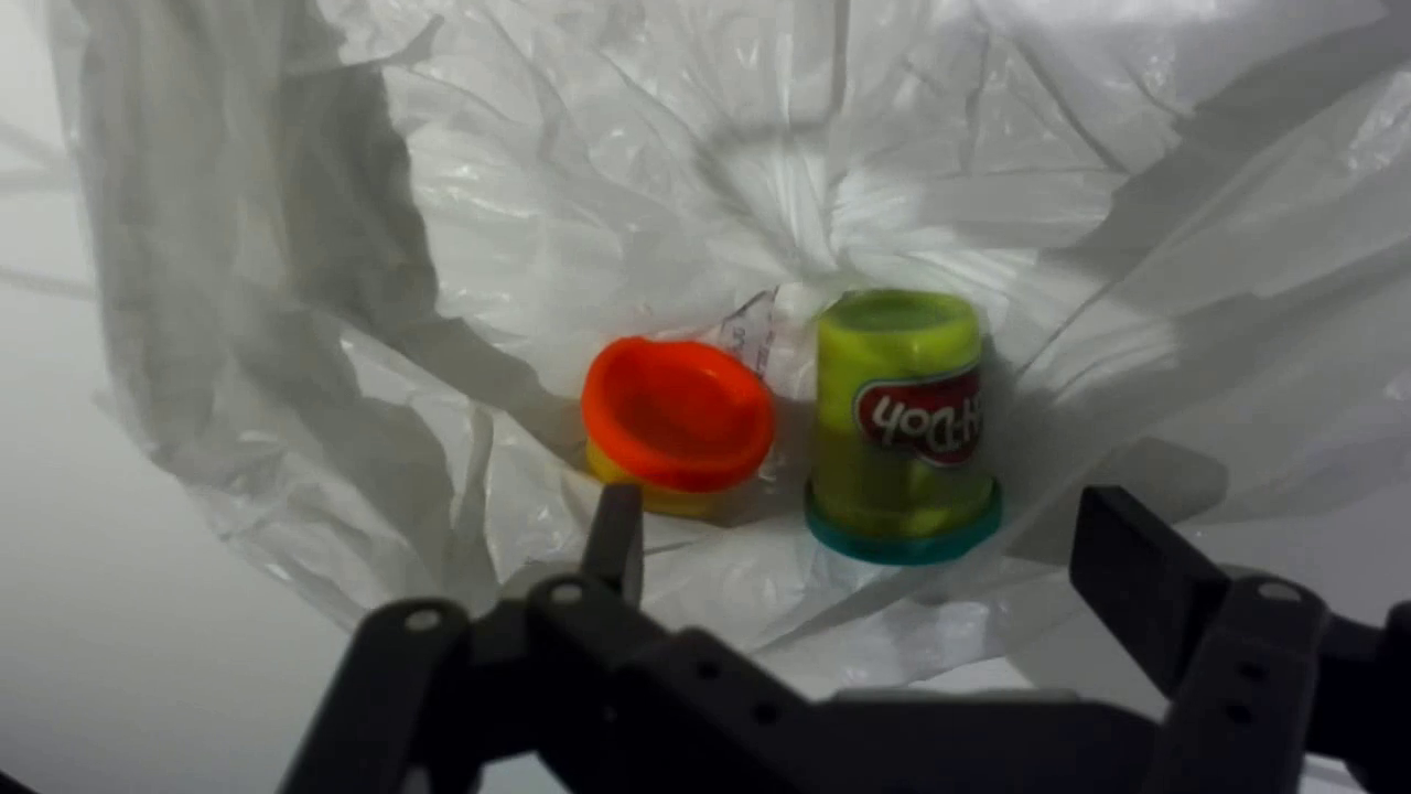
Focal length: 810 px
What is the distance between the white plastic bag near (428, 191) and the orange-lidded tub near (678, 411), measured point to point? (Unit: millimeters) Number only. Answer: 91
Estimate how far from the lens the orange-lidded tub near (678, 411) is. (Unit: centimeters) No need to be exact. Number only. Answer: 22
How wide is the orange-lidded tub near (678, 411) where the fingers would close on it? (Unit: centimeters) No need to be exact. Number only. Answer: 5
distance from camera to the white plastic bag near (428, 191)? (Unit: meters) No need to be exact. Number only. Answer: 0.22
